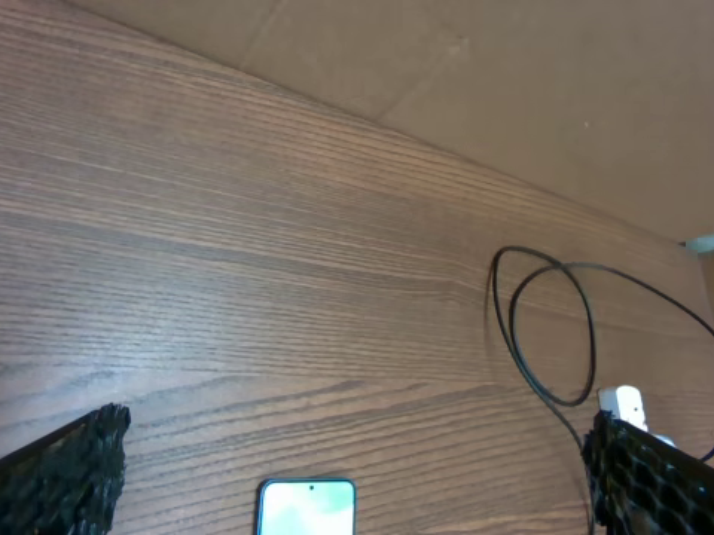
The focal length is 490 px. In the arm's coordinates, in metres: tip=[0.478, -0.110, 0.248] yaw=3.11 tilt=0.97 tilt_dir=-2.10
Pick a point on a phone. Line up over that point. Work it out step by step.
Phone: pixel (307, 506)
Going straight down, the gripper lands at: (120, 440)
Gap right in the picture ≈ 0.125 m
Gap up in the picture ≈ -0.041 m
Picture right, in the arm's axes = (cos(yaw), sin(yaw)) = (cos(3.11), sin(3.11)) = (-1.000, 0.032)
Picture up, in the arm's axes = (-sin(yaw), cos(yaw)) = (-0.032, -1.000)
Move = gap right * picture right + gap up * picture up = 0.125 * (-1.000, 0.032) + (-0.041) * (-0.032, -1.000) = (-0.124, 0.045) m
Goal = tip + move = (0.478, -0.110) + (-0.124, 0.045) = (0.354, -0.065) m
Length of the move = sqrt((-0.124)^2 + 0.045^2) = 0.132 m
Lined up to begin with (within 0.02 m)? 0.132 >= 0.02, so no
